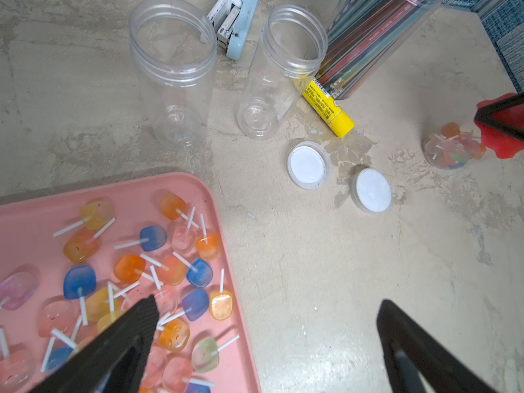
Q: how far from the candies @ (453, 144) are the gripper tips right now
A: 349 mm
